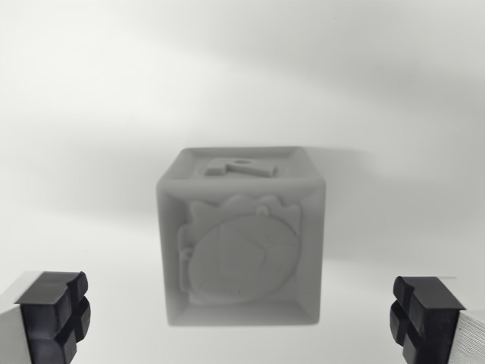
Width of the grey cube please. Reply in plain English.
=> Approximately 53 mm.
